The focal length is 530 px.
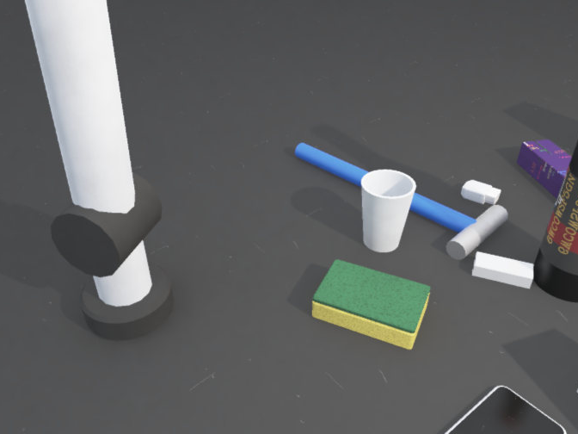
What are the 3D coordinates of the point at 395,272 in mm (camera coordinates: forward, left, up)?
(672, -131, -69)

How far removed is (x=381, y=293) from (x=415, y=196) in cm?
21.3

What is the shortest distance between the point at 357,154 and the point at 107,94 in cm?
54.0

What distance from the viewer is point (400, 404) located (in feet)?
1.708

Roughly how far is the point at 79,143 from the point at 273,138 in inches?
21.05

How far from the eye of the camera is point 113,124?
0.461 metres

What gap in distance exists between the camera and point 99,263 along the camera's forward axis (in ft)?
1.703

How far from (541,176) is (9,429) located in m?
0.772

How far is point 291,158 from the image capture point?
90.1 cm

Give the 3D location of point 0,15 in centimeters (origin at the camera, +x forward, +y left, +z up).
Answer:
(163.9, 91.1, 63.5)

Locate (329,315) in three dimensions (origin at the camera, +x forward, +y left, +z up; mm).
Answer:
(595, -45, -109)

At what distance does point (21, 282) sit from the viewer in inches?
25.80

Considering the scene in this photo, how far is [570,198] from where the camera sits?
1.902 ft

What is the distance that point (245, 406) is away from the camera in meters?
0.516

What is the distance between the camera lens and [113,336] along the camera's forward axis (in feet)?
1.875

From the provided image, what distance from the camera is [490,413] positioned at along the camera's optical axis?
50.4 cm
